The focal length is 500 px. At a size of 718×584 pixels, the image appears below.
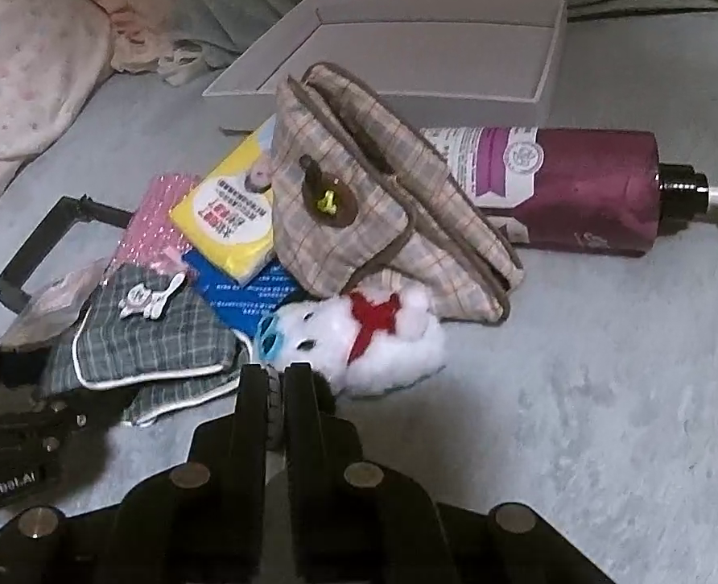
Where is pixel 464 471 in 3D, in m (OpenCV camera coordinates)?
(0.039, 0.064, 0.166)

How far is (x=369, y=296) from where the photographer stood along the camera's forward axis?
0.640 ft

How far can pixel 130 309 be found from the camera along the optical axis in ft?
0.682

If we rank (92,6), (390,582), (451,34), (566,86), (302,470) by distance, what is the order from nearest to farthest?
(390,582)
(302,470)
(566,86)
(451,34)
(92,6)

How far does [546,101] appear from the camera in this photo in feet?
0.921

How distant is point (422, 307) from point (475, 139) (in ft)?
0.285

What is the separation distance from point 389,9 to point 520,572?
48.1 centimetres

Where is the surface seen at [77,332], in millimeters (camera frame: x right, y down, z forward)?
(-129, 21, 202)

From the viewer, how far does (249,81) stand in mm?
402

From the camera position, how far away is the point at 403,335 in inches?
7.13

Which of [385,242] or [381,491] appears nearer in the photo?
[381,491]

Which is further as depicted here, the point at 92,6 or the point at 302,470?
the point at 92,6

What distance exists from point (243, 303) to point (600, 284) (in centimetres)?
17.0

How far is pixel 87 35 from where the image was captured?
0.642 meters

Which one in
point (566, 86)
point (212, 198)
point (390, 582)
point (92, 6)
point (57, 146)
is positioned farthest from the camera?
point (92, 6)

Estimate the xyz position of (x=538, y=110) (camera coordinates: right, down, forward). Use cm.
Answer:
(10.6, -9.9, 25.5)

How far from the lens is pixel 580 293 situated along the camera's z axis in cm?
20.4

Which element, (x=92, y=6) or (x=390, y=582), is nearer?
(x=390, y=582)

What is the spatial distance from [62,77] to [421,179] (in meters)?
0.661

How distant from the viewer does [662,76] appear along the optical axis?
293mm

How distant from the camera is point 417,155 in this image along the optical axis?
0.204 m

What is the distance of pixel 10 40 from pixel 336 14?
50.0 centimetres

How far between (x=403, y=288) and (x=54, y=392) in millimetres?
163
